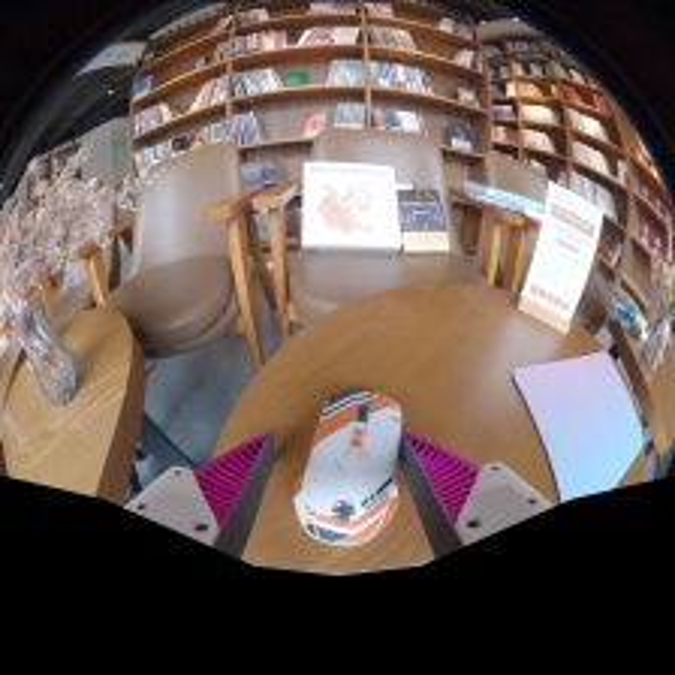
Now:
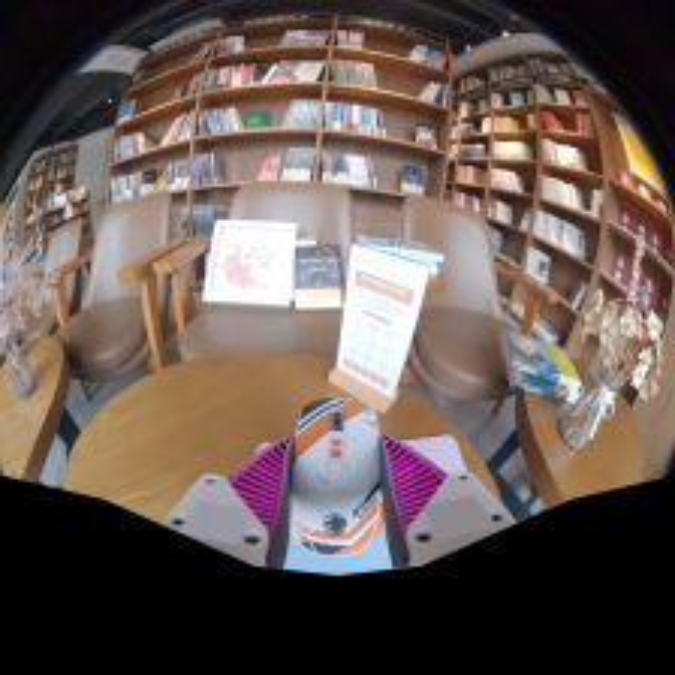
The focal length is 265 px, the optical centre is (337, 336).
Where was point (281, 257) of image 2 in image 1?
[382, 200]
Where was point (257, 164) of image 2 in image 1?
[301, 122]
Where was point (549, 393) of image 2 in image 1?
[632, 327]
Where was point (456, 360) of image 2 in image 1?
hidden
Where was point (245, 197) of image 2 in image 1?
[328, 141]
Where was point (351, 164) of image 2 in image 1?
[402, 119]
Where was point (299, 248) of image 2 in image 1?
[400, 191]
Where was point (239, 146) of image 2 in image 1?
[278, 105]
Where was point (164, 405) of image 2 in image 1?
[371, 348]
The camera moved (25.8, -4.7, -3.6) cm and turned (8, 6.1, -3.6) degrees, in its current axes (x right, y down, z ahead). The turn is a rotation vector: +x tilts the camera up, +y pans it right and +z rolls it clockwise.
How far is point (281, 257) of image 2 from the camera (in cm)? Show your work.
Match in image 1: (382, 200)
Lens distortion: too large to triangulate
Depth by eye ≈ 80.8 cm
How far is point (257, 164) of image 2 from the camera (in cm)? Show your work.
Match in image 1: (301, 122)
Lens distortion: too large to triangulate
Depth by eye ≈ 154.0 cm
